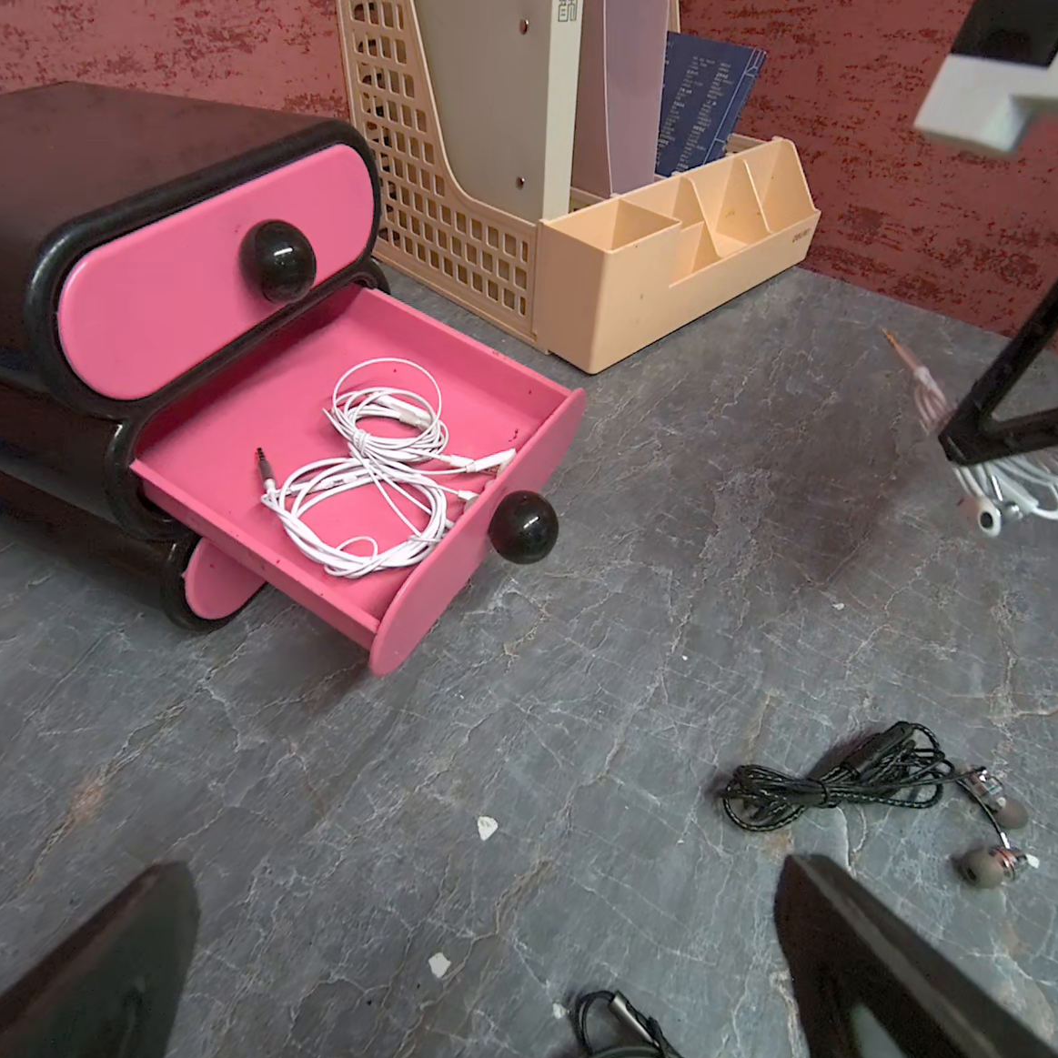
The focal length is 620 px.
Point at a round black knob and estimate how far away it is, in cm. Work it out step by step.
Position in the image: (278, 263)
Edge pixels: (253, 284), (305, 237)
Apparent size = √((305 - 253)² + (284 - 237)²) = 70 px
True size ≈ 2.8 cm
Depth = focal length × true size / apparent size = 620 × 2.8 / 70 = 24.8 cm
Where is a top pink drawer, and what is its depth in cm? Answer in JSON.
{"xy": [157, 301], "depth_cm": 22.7}
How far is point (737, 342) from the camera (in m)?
0.523
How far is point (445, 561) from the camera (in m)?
0.245
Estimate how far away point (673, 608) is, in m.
0.329
